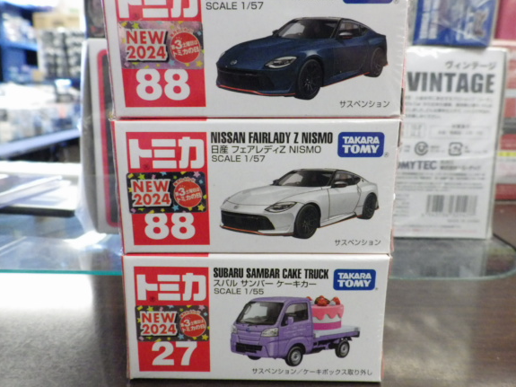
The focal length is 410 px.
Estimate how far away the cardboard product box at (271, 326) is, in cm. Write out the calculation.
Endpoints: (125, 314), (384, 319)
True size ≈ 9.0 cm
Size in pixels = √((384 - 125)² + (319 - 314)²) = 259 px
Distance = focal length · true size / size in pixels = 410 · 9.0 / 259 = 14.2 cm
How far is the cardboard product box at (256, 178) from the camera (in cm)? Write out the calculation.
Endpoints: (116, 187), (395, 185)
True size ≈ 9.3 cm
Size in pixels = √((395 - 116)² + (187 - 185)²) = 279 px
Distance = focal length · true size / size in pixels = 410 · 9.3 / 279 = 13.7 cm
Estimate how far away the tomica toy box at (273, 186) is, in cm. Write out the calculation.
Endpoints: (117, 186), (395, 186)
True size ≈ 9.3 cm
Size in pixels = 395 - 117 = 278 px
Distance = focal length · true size / size in pixels = 410 · 9.3 / 278 = 13.7 cm
